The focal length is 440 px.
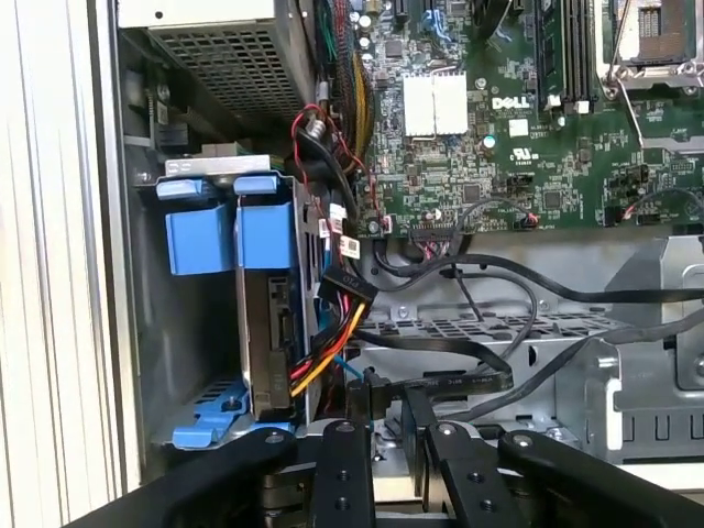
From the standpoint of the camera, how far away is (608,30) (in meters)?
0.31

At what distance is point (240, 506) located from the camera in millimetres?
89

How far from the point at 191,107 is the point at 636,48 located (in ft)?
1.01

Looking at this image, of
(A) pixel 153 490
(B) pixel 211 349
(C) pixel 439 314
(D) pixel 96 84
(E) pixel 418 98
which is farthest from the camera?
(C) pixel 439 314

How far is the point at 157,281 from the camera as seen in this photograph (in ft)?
0.67

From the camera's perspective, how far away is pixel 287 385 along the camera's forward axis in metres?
0.18

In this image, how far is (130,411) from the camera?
174 millimetres

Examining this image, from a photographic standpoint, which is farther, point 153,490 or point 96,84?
point 96,84

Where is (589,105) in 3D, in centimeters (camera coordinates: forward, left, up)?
(29.5, -16.3, 11.3)

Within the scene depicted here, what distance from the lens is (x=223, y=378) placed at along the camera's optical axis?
0.903 feet

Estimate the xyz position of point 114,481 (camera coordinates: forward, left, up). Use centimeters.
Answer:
(17.4, 9.5, -8.5)

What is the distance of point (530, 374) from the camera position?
0.24 metres

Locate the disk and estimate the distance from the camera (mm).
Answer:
(266, 319), 188 mm

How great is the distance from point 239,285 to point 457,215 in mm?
183

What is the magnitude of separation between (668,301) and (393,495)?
7.20 inches

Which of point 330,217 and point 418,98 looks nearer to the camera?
point 330,217

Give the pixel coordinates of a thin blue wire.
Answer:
[348, 367]

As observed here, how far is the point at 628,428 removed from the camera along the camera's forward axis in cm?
23.8

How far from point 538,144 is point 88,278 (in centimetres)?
29.4
